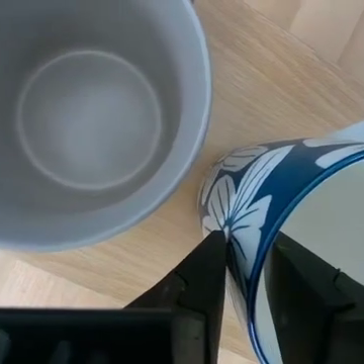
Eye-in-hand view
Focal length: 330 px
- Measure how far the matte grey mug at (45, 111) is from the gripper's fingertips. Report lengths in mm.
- 138 mm
